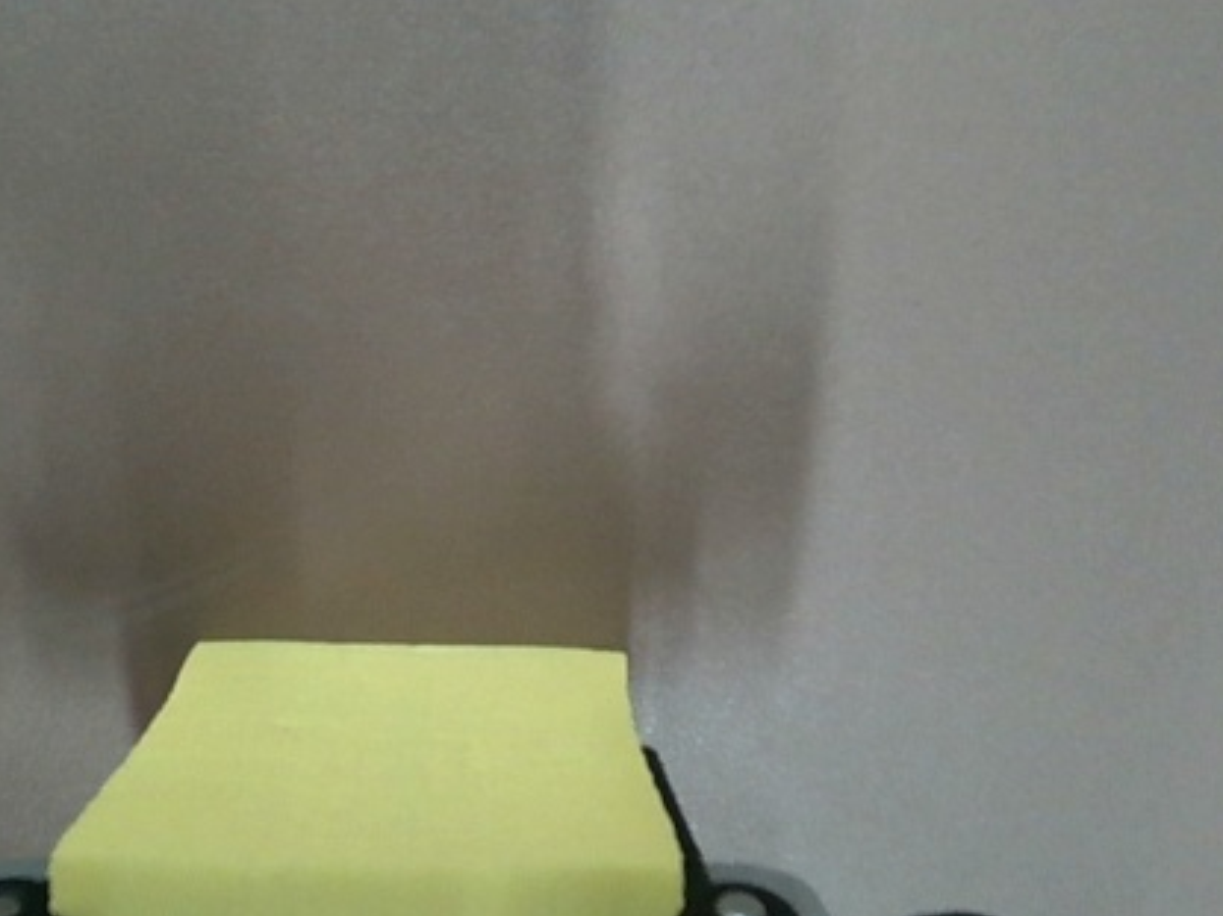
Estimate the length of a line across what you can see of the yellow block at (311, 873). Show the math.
Physical span: about 6.2 cm
Edge pixels: (51, 873), (679, 873)
Span in pixels = 679 - 51 = 628 px
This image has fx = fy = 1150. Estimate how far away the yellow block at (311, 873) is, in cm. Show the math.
Depth = focal length * physical span / span in pixels = 1150 * 6.2 / 628 = 11.4 cm
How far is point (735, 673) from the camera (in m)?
0.16
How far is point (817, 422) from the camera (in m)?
0.15
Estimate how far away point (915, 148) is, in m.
0.15
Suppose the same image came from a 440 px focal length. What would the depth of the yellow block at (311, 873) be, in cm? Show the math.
Depth = focal length * physical span / span in pixels = 440 * 6.2 / 628 = 4.3 cm
